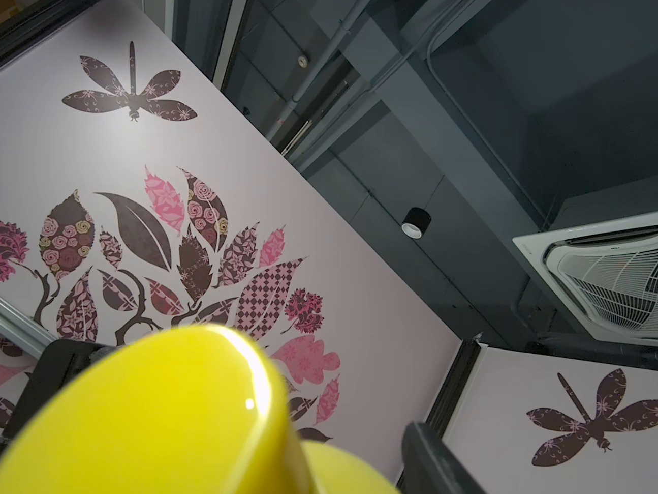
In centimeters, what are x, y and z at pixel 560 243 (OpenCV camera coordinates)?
(130.0, -1.4, 203.5)

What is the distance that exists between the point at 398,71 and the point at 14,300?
82.93 inches

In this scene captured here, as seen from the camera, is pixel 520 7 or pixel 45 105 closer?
pixel 45 105

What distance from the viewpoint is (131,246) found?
55.5 centimetres

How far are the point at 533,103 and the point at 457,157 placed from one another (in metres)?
0.531

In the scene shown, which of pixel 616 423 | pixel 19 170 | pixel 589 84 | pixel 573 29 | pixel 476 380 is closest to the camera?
pixel 19 170

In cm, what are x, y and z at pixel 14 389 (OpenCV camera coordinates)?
(-45.8, 19.4, 46.1)

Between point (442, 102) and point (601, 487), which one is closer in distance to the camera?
point (601, 487)

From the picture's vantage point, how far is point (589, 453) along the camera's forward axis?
1.788 ft

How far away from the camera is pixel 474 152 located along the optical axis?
84.24 inches

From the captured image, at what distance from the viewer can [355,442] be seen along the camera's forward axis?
68.4 centimetres

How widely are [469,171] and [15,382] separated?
2.320m

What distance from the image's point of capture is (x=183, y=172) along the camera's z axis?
2.000ft

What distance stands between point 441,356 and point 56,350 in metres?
0.774

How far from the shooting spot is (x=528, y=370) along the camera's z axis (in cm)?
70.5

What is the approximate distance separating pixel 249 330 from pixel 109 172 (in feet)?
1.152

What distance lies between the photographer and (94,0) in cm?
58.0

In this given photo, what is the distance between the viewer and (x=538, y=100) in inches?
85.41

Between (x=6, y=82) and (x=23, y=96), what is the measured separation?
0.097ft

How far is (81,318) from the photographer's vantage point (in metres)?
0.509

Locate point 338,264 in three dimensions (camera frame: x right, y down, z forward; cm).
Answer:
(1.7, 3.4, 72.4)

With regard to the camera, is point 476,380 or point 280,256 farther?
point 476,380

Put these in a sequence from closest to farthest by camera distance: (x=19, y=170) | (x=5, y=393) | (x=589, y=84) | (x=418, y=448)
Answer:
(x=418, y=448)
(x=5, y=393)
(x=19, y=170)
(x=589, y=84)
